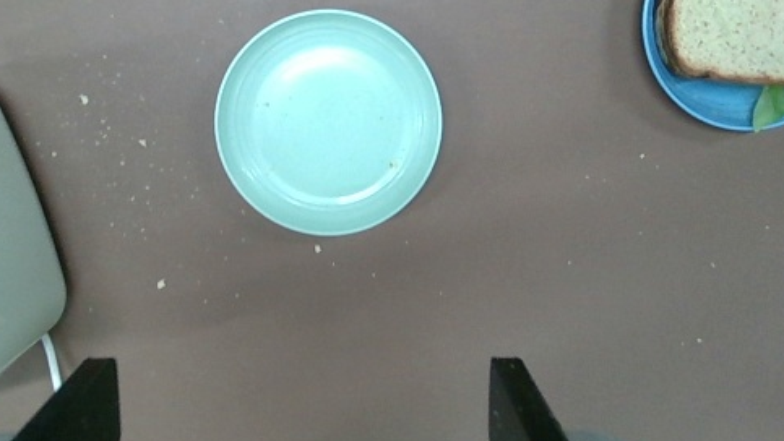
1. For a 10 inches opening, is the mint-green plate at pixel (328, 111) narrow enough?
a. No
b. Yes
b
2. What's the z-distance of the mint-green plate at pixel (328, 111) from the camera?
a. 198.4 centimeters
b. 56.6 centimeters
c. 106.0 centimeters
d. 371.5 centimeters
b
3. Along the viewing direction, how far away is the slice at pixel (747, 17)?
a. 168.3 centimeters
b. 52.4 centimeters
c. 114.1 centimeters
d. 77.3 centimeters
b
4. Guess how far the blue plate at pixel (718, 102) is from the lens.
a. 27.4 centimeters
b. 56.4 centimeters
b
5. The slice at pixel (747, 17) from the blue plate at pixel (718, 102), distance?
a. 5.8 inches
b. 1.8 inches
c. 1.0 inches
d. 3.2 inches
d
